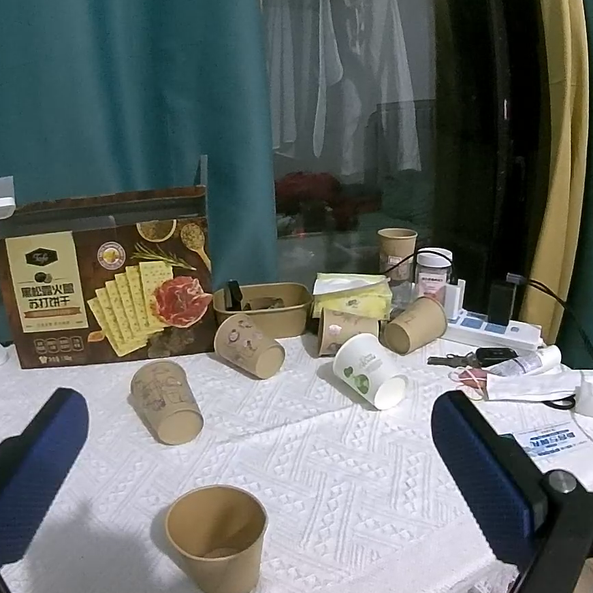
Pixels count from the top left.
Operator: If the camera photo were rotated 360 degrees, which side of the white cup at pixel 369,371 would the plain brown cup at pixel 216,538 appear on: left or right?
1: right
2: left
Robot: 2
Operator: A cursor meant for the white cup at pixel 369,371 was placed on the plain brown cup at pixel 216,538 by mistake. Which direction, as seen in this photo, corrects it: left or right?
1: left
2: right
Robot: 2
